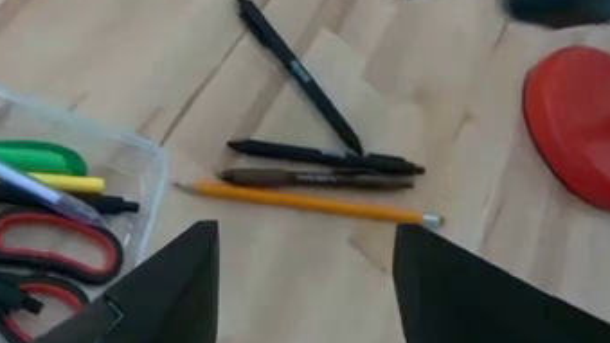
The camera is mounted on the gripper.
With pixel x growing to the right, is the x of the orange pencil @ column 263, row 196 minus the x of the green pen @ column 27, row 155 positive or negative?
A. positive B. negative
Answer: A
Which horizontal direction in the camera image points from the green pen @ column 27, row 155 toward the orange pencil @ column 263, row 196: right or left?
A. right B. left
Answer: A
